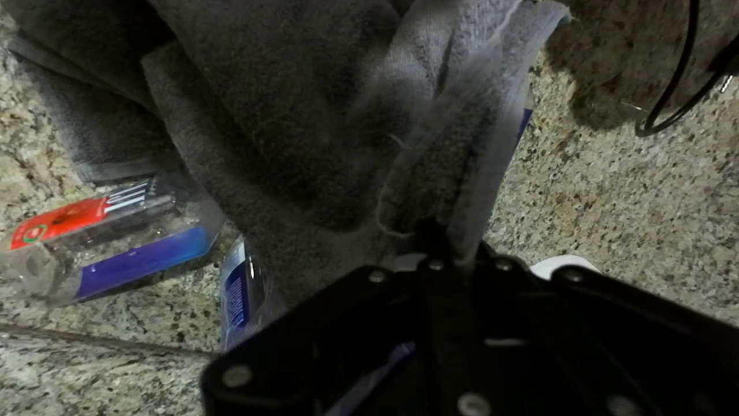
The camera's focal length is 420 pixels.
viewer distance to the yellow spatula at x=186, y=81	Not found.
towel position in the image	x=306, y=127
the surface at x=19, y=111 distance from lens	30.0 centimetres.
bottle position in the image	x=239, y=297
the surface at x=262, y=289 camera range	30.7 centimetres.
